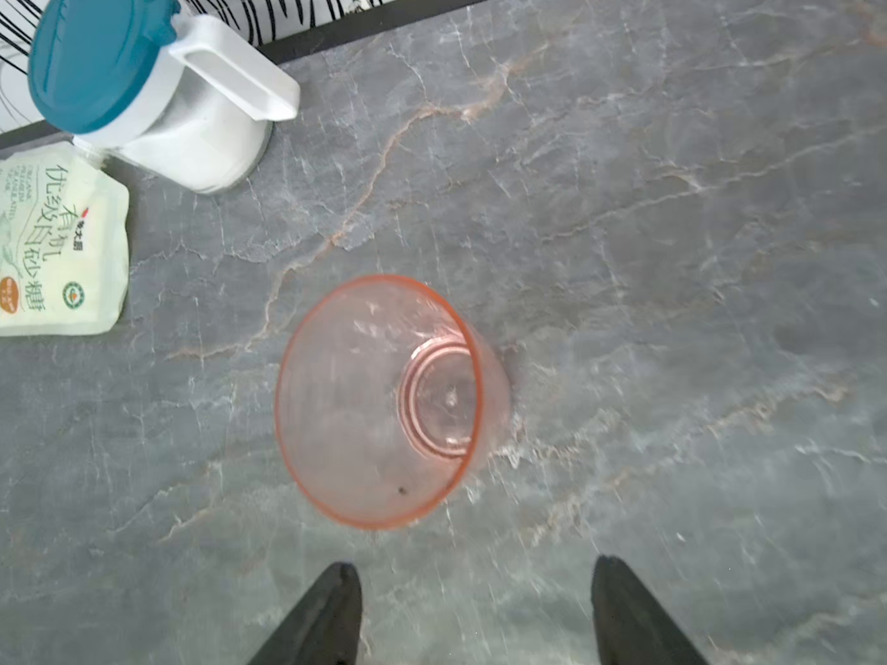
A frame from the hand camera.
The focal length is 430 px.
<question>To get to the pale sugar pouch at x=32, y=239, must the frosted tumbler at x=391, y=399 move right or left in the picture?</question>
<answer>left</answer>
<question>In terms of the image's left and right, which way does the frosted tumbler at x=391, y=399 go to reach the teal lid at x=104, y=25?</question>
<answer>left</answer>
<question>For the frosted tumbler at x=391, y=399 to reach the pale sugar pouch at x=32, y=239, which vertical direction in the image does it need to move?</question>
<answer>up</answer>
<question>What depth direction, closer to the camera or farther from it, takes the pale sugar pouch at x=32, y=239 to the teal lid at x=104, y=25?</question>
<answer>closer</answer>
